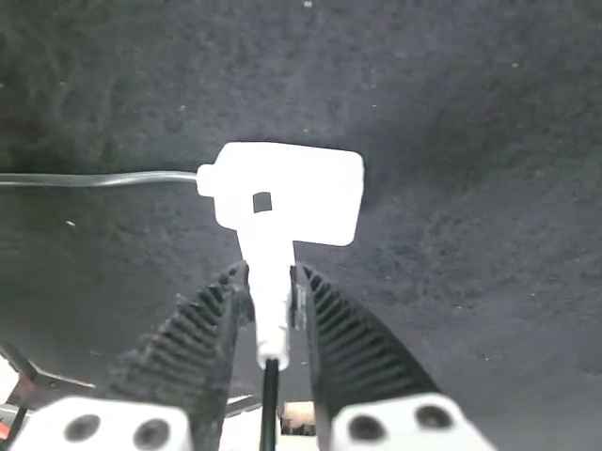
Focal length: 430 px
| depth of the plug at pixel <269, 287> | 0.128 m. |
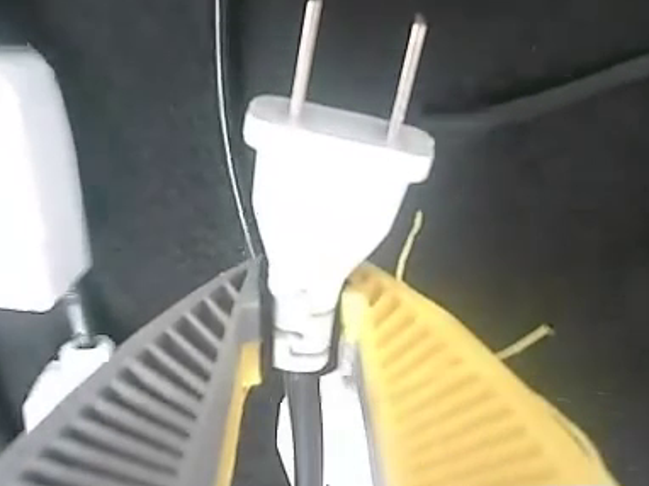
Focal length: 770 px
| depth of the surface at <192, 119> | 0.165 m. |
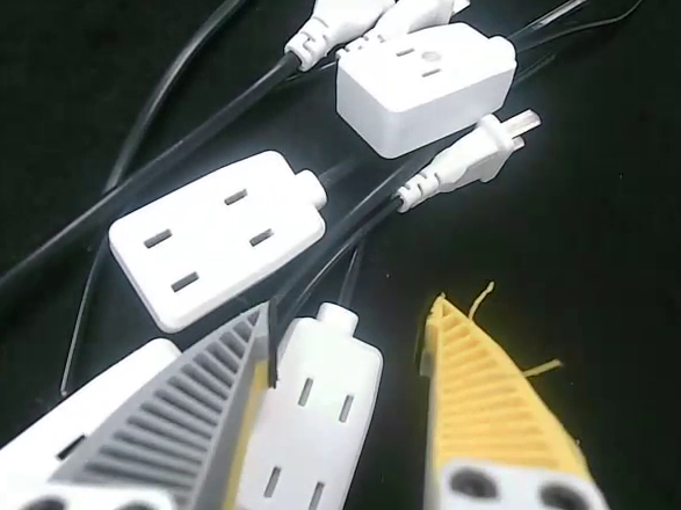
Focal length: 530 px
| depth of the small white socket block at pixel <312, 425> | 0.131 m. |
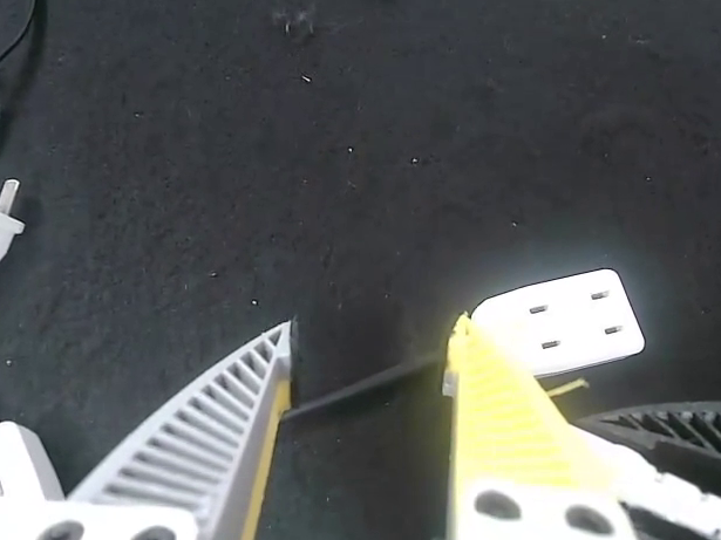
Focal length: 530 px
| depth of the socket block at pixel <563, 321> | 0.175 m. |
